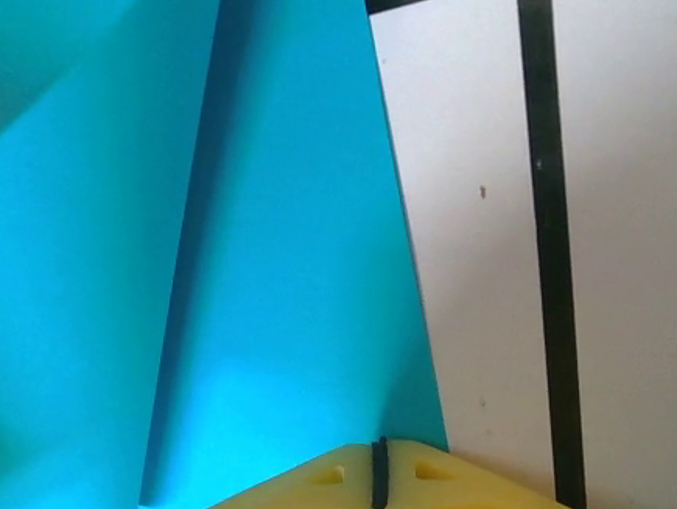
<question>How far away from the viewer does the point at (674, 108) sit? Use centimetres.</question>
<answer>Roughly 6 centimetres.</answer>
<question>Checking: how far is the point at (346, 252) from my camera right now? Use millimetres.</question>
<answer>It's 89 millimetres away.</answer>
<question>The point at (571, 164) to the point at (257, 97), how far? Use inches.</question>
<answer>2 inches</answer>
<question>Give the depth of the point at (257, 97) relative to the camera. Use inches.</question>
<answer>Roughly 4 inches from the viewpoint.</answer>
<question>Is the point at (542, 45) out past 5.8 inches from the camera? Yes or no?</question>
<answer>No.</answer>
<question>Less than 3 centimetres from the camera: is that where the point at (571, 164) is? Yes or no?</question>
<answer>No.</answer>
